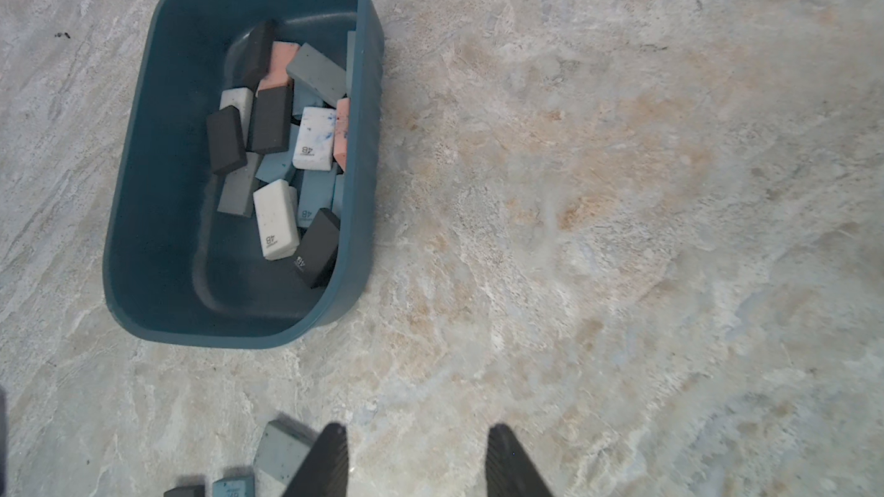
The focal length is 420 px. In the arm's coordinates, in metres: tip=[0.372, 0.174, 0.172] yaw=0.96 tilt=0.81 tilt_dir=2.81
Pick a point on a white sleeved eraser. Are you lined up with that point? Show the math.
White sleeved eraser: at (316, 136)
Spot straight below the gripper: (495, 390)
Error right in the picture ≈ -0.112 m
Error up in the picture ≈ 0.150 m
Picture right, in the arm's axes = (cos(yaw), sin(yaw)) = (cos(0.96), sin(0.96)) = (0.574, 0.819)
Picture up, in the arm's axes = (-sin(yaw), cos(yaw)) = (-0.819, 0.574)
Move = error right × picture right + error up × picture up = -0.112 × (0.574, 0.819) + 0.150 × (-0.819, 0.574) = (-0.187, -0.006) m
Goal = tip + move = (0.372, 0.174) + (-0.187, -0.006) = (0.185, 0.168) m
Length of the move = √((-0.187)² + (-0.006)²) = 0.187 m
Lined up (within 0.02 m)? 0.187 ≥ 0.02, so no
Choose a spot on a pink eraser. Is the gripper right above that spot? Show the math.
Pink eraser: at (282, 48)
Spot straight below the gripper: (495, 390)
Error right in the picture ≈ -0.150 m
Error up in the picture ≈ 0.226 m
Picture right, in the arm's axes = (cos(yaw), sin(yaw)) = (cos(0.96), sin(0.96)) = (0.574, 0.819)
Picture up, in the arm's axes = (-sin(yaw), cos(yaw)) = (-0.819, 0.574)
Move = error right × picture right + error up × picture up = -0.150 × (0.574, 0.819) + 0.226 × (-0.819, 0.574) = (-0.271, 0.007) m
Goal = tip + move = (0.372, 0.174) + (-0.271, 0.007) = (0.101, 0.181) m
Length of the move = √((-0.271)² + 0.007²) = 0.271 m
Lined up (within 0.02 m)? 0.271 ≥ 0.02, so no
